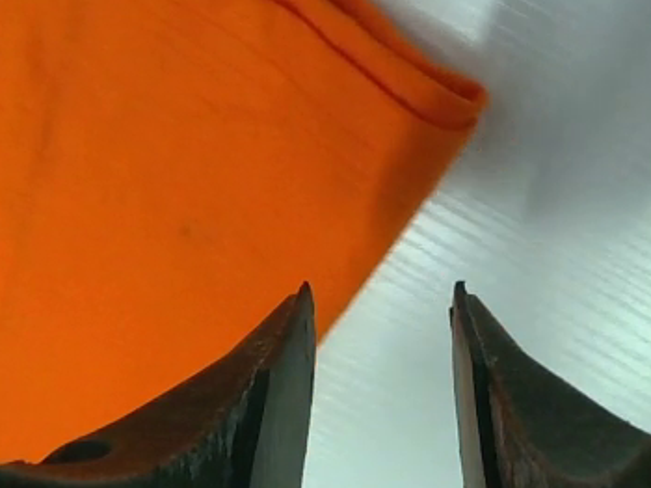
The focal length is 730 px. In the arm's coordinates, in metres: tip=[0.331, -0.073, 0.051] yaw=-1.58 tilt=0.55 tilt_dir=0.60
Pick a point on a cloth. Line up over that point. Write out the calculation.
Cloth: pixel (112, 118)
Where the gripper would land: (434, 241)
Error right in the image ≈ -0.087 m
Error up in the image ≈ 0.025 m
Image right, in the arm's axes = (cos(yaw), sin(yaw)) = (cos(-1.58), sin(-1.58)) = (-0.009, -1.000)
Image up, in the arm's axes = (-sin(yaw), cos(yaw)) = (1.000, -0.009)
Move = error right × image right + error up × image up = -0.087 × (-0.009, -1.000) + 0.025 × (1.000, -0.009) = (0.026, 0.087) m
New position = tip + move = (0.331, -0.073) + (0.026, 0.087) = (0.357, 0.014) m
Distance to move = √(0.026² + 0.087²) = 0.091 m
Lined up before the move (within 0.02 m)? 0.091 ≥ 0.02, so no
